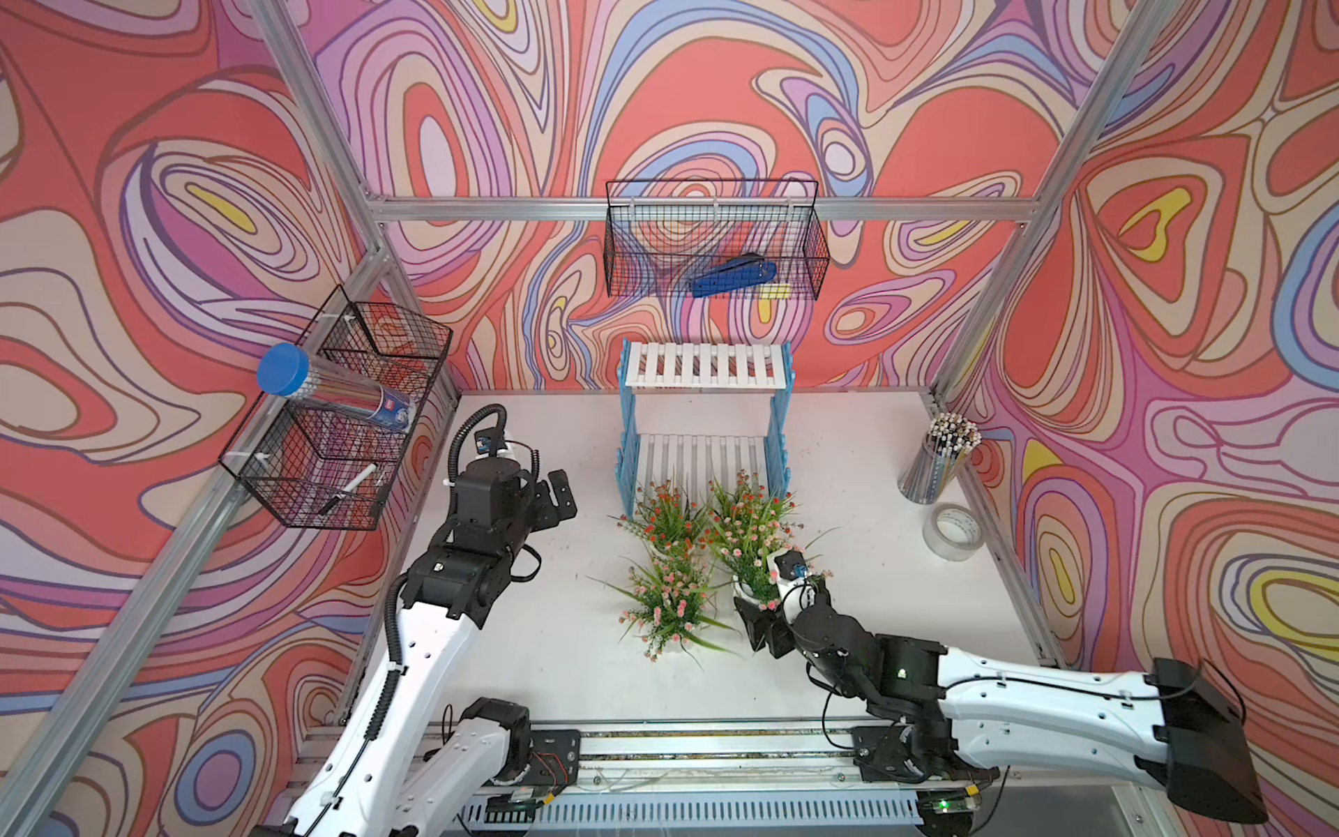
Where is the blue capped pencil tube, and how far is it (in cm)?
(324, 385), 66.3 cm
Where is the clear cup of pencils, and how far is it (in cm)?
(949, 436), 90.0 cm
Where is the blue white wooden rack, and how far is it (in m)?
(681, 427), 1.135 m
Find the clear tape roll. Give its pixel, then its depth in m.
(952, 531), 0.985 m
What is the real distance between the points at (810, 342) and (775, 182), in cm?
37.1
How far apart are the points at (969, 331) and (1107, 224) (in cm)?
34.5
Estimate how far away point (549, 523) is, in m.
0.669
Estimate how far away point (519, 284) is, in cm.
104.6
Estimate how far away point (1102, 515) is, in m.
0.798
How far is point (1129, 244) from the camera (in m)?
0.751
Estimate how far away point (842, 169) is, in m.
0.888
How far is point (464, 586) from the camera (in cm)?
48.8
